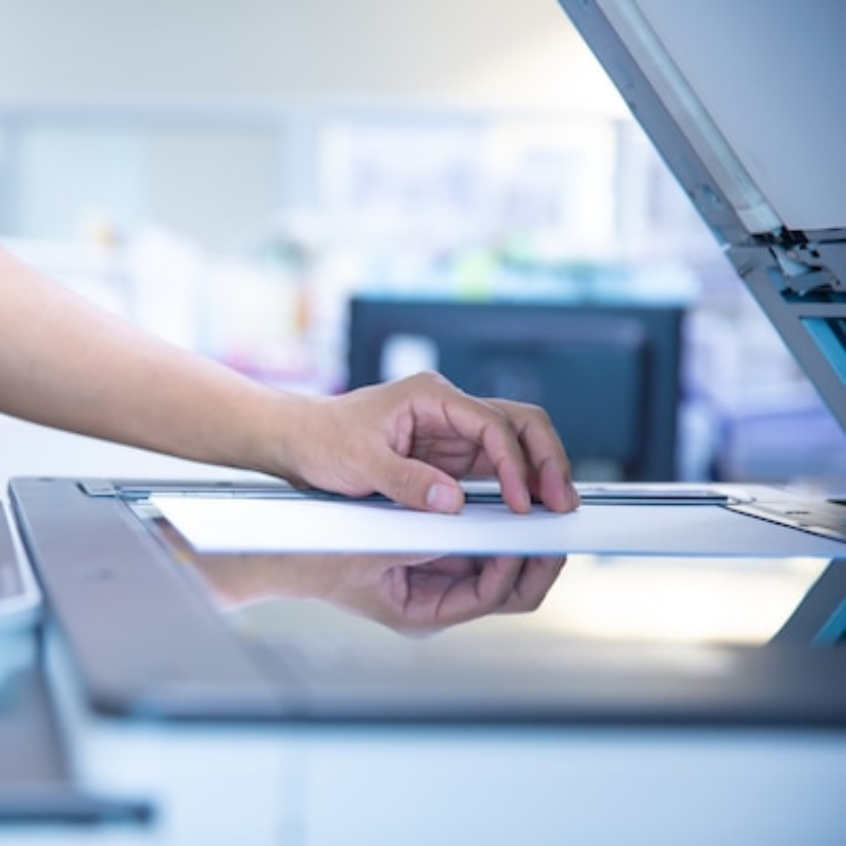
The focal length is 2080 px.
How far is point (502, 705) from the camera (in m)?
0.893
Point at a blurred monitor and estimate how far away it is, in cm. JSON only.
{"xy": [544, 366], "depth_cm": 291.0}
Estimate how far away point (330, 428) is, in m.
1.423
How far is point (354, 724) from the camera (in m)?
0.890
